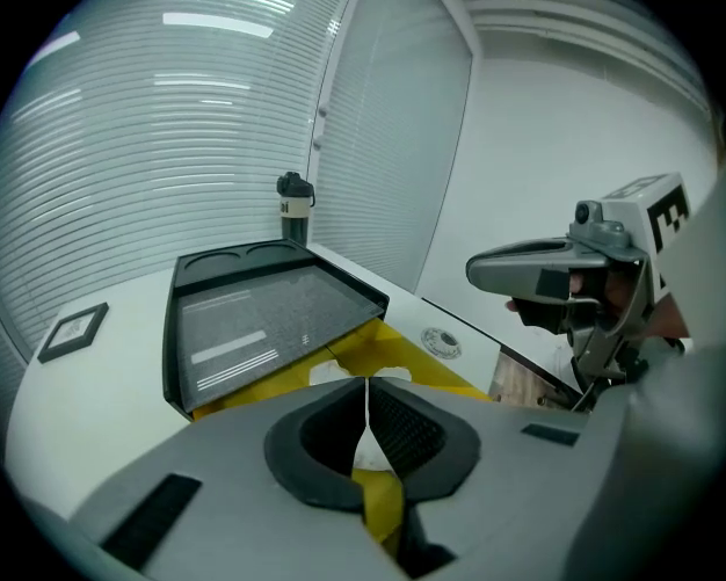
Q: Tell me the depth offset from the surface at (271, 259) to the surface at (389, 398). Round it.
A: Approximately -15 centimetres.
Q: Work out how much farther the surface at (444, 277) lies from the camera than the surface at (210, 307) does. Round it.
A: Approximately 116 centimetres.
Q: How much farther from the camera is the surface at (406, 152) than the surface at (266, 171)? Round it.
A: Approximately 30 centimetres.
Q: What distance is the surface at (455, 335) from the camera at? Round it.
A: Approximately 27 centimetres.
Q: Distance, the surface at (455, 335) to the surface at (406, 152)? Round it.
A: Approximately 82 centimetres.
